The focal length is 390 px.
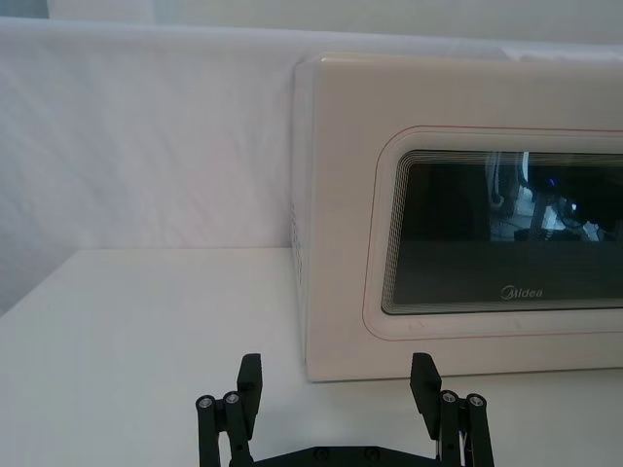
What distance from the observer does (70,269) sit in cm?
48.9

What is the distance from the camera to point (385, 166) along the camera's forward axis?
0.783 feet

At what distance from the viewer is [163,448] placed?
0.27 metres

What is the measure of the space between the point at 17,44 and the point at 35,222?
22.3cm

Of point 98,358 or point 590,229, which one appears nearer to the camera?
point 590,229

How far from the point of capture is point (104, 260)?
517 millimetres

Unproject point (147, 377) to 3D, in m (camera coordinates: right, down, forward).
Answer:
(-0.146, 0.124, 0.333)

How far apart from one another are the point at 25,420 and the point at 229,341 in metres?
0.17

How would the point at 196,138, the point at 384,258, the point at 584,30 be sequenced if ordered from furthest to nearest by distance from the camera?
the point at 584,30 → the point at 196,138 → the point at 384,258

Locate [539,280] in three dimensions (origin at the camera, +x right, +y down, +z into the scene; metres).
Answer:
(0.174, 0.036, 0.296)

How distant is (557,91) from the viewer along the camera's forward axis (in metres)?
0.23

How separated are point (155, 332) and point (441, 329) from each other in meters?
0.28

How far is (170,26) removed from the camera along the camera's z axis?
0.46 m

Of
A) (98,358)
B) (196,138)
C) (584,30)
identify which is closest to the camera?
(98,358)

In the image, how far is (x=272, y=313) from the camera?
0.43m

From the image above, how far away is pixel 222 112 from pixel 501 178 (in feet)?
1.19

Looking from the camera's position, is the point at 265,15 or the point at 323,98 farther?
the point at 265,15

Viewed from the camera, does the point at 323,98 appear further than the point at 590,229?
No

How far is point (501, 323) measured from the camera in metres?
0.30

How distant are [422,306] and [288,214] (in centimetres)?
31.1

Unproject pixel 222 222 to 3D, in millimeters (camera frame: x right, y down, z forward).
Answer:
(-134, -17, 559)

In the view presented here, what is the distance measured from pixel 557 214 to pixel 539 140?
0.06 meters

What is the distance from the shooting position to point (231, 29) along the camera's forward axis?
0.47 metres
